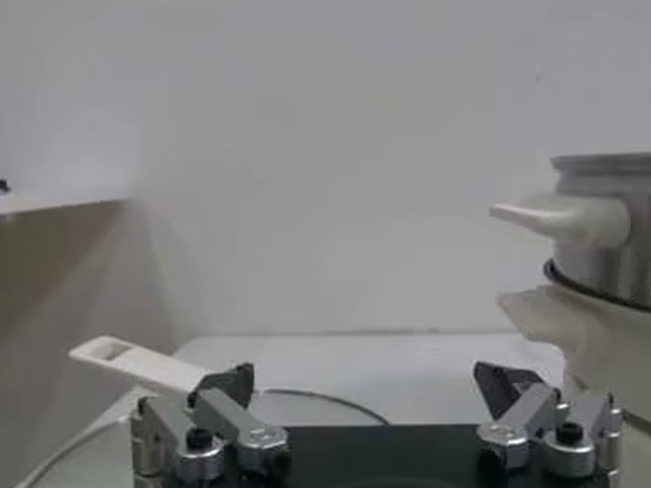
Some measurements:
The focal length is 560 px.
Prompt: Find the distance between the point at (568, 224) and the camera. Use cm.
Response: It's about 26.9 cm away.

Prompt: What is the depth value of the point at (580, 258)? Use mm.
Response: 286 mm, roughly.

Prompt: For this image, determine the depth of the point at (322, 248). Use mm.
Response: 758 mm from the camera.

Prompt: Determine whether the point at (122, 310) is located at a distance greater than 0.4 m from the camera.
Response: Yep

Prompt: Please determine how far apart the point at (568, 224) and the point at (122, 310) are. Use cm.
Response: Approximately 69.5 cm.

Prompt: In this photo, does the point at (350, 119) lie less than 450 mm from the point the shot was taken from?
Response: Nope

